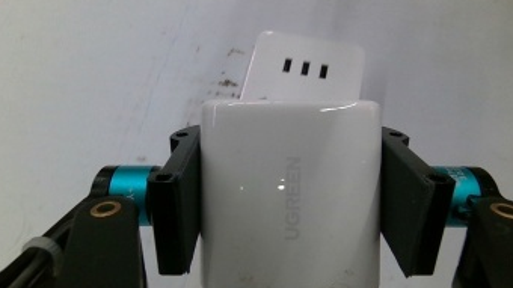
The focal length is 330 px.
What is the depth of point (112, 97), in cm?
28.4
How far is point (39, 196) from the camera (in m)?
0.26
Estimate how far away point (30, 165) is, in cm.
26.6
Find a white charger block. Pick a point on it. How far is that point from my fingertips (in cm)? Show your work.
Where the fingertips would meet: at (284, 168), depth ≈ 11.4 cm
White charger block: at (290, 153), depth ≈ 7.3 cm
Forward = object depth - fingertip depth = 7.3 - 11.4 = -4.1 cm
Right of the fingertips ≈ -0.2 cm
Down from the fingertips ≈ -0.6 cm
Distance = √(forward² + right² + down²) = √((-4.1)² + (-0.2)² + (-0.6)²) = 4.1 cm
